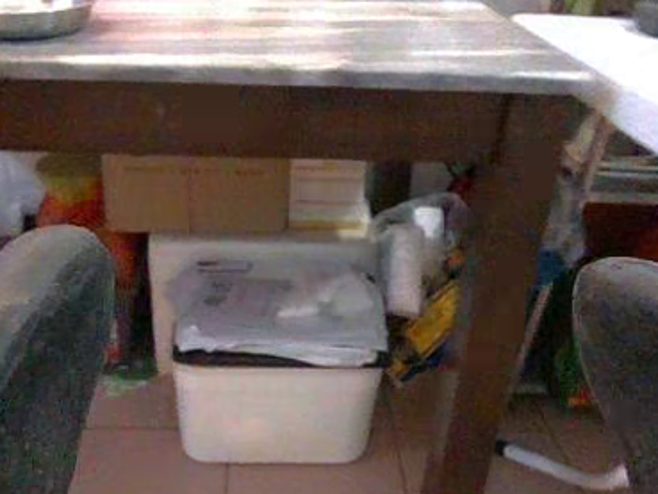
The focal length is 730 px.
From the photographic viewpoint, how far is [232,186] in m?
1.162

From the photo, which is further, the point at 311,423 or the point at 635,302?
the point at 311,423

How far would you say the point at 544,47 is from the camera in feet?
2.396

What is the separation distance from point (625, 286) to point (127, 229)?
1.149m

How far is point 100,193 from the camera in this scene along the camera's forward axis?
1191mm

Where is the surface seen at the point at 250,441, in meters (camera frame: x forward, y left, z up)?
(1.111, 0.120, -0.297)

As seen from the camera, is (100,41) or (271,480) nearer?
(100,41)

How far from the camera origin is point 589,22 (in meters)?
0.899

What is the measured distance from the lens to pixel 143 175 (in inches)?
44.79

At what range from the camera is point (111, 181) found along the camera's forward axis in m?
1.136

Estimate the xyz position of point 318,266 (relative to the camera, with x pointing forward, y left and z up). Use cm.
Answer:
(116.3, 1.7, -3.1)

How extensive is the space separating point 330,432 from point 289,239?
313 millimetres

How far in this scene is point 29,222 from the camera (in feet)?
4.486

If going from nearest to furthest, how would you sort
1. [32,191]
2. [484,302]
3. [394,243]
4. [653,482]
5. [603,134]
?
[653,482] < [484,302] < [603,134] < [394,243] < [32,191]

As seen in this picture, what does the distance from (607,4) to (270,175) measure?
0.581m

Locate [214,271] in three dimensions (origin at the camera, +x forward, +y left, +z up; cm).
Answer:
(115.1, 18.2, -3.9)

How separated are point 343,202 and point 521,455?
493 mm

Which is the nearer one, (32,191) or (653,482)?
(653,482)

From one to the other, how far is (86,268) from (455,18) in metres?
0.812

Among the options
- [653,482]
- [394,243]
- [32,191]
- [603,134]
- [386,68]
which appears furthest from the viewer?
[32,191]

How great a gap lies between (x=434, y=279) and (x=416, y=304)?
0.169ft

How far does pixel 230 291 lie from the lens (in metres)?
1.101

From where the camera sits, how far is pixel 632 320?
0.302ft
